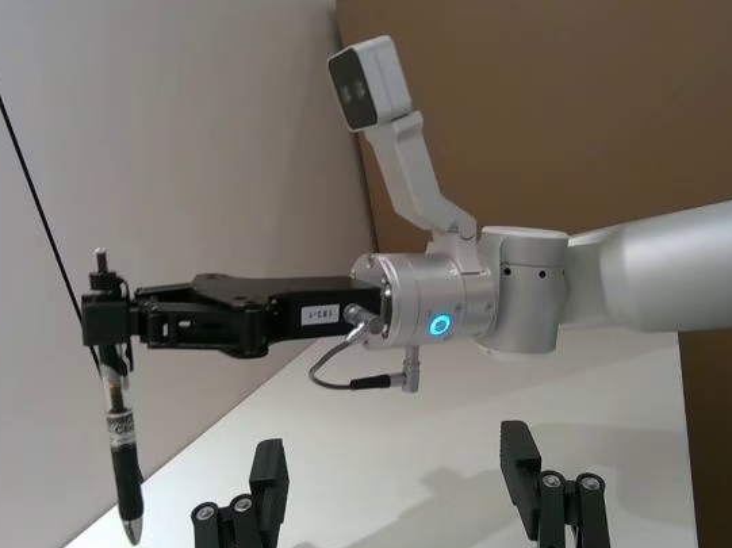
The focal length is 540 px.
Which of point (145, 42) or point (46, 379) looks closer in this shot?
point (46, 379)

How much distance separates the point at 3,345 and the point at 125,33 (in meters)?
0.326

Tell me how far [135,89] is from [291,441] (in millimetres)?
411

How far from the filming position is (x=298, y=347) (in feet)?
2.657

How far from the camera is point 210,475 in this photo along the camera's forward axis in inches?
21.83

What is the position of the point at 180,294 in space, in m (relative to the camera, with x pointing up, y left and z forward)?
(-0.010, 0.094, 0.269)

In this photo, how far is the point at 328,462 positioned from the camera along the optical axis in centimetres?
54.4

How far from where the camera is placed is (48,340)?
18.98 inches

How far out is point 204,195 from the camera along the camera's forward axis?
64.2 cm

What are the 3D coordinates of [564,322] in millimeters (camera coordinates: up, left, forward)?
(-33, -134, 356)

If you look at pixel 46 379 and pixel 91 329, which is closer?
pixel 91 329

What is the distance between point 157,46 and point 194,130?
3.77 inches

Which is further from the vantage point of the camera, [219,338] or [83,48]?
[83,48]

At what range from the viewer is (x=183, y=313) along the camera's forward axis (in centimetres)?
24.4

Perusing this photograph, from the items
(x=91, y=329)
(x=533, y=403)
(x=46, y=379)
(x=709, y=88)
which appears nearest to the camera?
(x=91, y=329)

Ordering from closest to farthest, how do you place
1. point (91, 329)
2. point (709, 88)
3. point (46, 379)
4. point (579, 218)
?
point (91, 329) < point (46, 379) < point (709, 88) < point (579, 218)

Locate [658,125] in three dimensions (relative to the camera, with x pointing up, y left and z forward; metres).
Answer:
(0.193, -0.379, 0.681)

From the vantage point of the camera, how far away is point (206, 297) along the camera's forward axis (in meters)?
0.255

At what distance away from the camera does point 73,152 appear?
50.1 cm

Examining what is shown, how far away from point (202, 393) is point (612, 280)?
49.3cm

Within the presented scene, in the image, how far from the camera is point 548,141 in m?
0.753

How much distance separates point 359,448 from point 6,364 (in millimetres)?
334

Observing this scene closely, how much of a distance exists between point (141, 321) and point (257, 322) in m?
0.054
